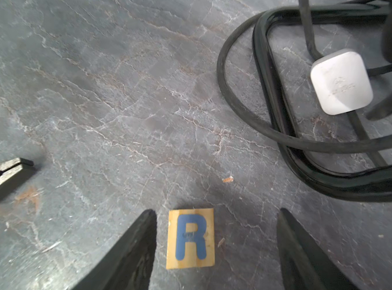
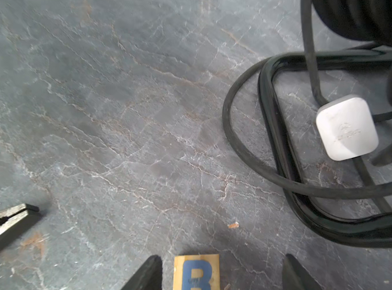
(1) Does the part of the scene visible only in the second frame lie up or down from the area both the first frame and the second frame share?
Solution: up
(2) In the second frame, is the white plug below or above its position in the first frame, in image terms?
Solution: below
